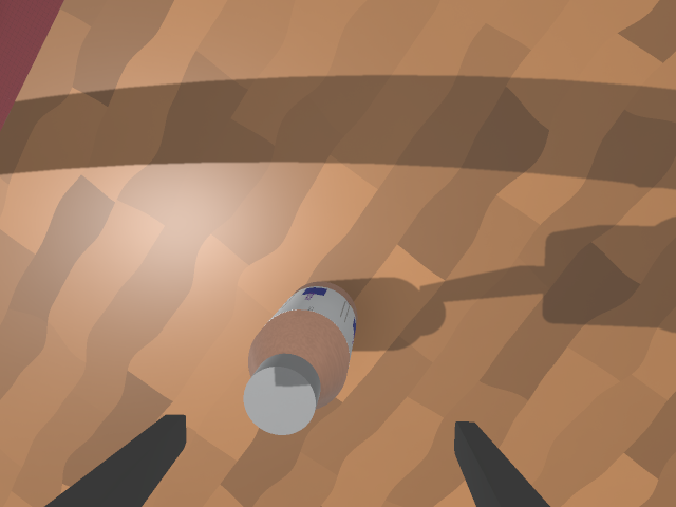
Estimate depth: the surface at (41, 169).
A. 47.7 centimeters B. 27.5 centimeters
B
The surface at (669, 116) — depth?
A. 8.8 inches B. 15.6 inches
A
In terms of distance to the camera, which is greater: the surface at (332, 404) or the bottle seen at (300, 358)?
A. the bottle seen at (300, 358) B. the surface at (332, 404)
B
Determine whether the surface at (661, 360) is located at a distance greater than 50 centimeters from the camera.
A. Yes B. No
B
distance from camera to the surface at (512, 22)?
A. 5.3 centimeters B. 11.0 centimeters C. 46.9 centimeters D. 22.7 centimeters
D
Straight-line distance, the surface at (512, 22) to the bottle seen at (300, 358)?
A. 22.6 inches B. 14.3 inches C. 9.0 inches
C
